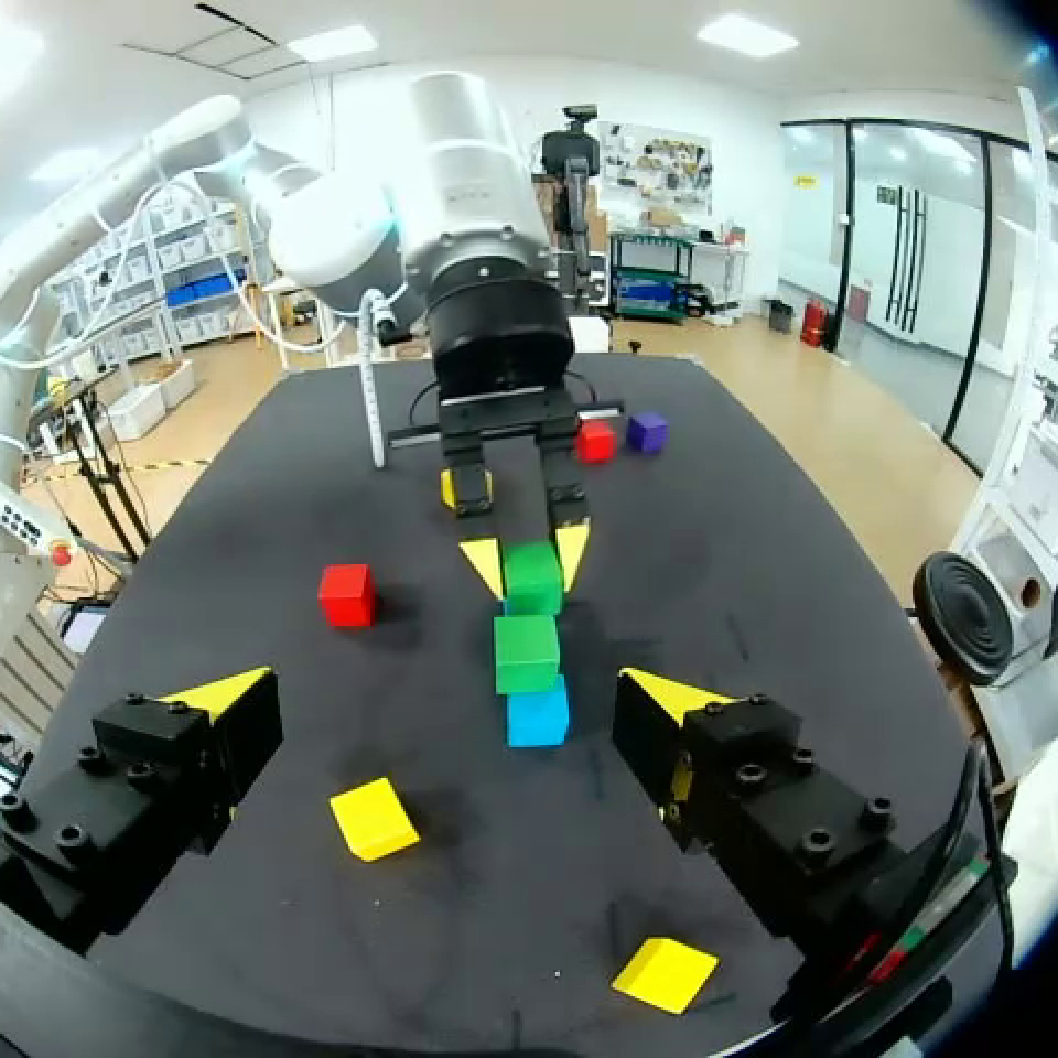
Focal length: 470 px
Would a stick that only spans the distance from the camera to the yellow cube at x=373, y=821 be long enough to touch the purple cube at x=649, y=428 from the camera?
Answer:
no
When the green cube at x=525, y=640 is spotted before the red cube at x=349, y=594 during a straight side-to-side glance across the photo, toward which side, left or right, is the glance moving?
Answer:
left
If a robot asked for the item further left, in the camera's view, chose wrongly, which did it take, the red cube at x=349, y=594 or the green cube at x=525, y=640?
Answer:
the green cube
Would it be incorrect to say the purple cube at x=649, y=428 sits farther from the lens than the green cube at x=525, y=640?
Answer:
no
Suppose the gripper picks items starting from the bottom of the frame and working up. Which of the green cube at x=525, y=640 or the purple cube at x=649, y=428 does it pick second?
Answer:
the purple cube
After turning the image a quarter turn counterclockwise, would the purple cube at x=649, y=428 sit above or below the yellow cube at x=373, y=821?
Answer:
above
